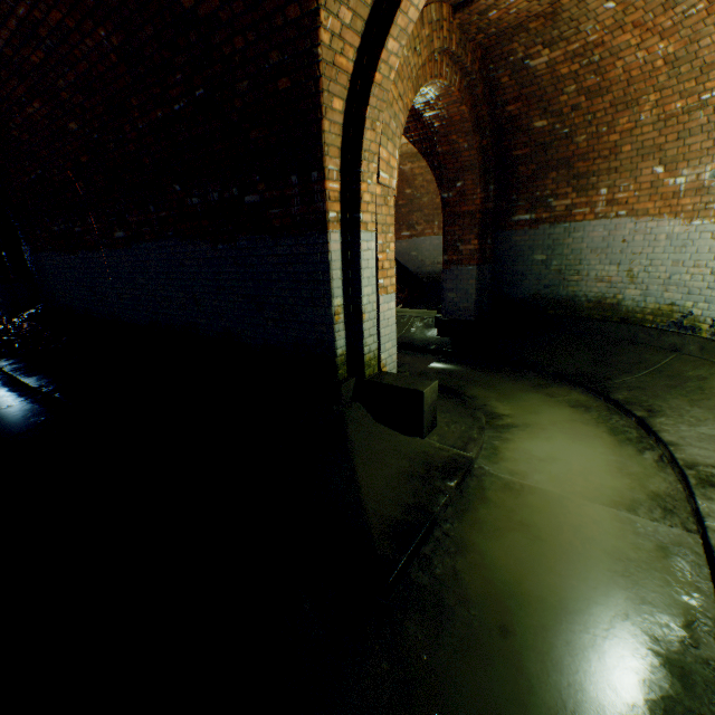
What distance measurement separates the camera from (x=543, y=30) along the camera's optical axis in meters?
4.73

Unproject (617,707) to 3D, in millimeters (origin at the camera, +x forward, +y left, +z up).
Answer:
(1685, -1224, -1650)

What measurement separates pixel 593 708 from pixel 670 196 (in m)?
6.16

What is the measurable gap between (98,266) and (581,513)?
27.0ft

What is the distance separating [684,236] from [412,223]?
9.30 m

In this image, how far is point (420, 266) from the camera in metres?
13.7

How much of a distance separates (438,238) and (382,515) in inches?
469

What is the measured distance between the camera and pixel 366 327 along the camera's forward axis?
390 centimetres

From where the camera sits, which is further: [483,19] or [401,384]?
[483,19]

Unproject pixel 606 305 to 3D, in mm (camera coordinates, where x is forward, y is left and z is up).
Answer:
(6129, -4262, 891)

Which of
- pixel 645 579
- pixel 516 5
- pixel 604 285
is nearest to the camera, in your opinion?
pixel 645 579

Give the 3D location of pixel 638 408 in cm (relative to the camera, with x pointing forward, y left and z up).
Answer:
(426, -335, -61)

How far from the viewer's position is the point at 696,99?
14.5 feet

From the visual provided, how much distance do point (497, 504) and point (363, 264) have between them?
8.38ft

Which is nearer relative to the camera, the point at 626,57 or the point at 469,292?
the point at 626,57

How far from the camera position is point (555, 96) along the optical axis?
18.0 ft

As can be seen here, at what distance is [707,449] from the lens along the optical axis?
3.38 metres

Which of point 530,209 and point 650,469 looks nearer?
point 650,469

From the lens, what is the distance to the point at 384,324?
411cm

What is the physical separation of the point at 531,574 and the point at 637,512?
1.21m

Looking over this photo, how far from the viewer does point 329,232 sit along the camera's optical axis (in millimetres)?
3492

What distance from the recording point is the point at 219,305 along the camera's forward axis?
4.88 meters

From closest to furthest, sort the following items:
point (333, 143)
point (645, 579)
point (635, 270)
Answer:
1. point (645, 579)
2. point (333, 143)
3. point (635, 270)
